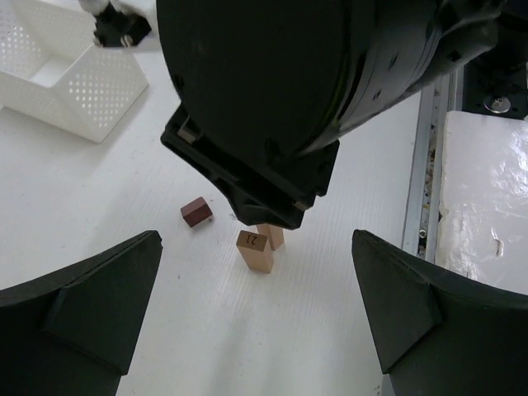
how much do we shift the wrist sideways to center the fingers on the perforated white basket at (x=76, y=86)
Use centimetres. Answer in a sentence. With respect to the gripper tips, the lateral displacement of the perforated white basket is 21.2cm left.
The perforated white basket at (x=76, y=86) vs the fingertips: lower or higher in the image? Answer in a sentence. In the image, the perforated white basket at (x=76, y=86) appears higher than the fingertips.
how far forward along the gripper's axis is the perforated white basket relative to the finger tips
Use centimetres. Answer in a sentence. The approach depth from the fingertips to the perforated white basket is about 25.5cm.
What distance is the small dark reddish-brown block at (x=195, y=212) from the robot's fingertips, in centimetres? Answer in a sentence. The gap from the gripper tips to the small dark reddish-brown block at (x=195, y=212) is around 21.4cm.
